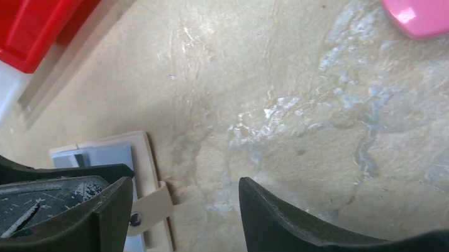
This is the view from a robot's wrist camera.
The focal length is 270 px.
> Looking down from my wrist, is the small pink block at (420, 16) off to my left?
No.
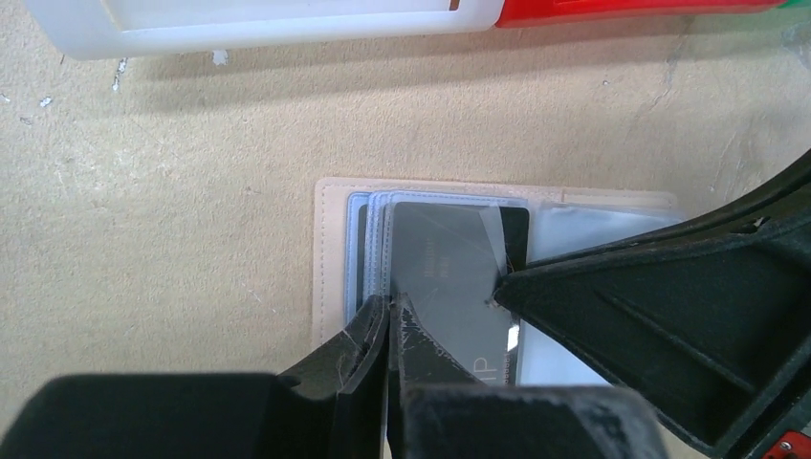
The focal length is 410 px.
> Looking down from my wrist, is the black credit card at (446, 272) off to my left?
No.
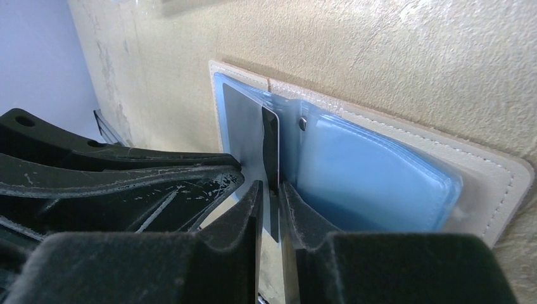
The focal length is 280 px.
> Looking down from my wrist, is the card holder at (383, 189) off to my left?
No.
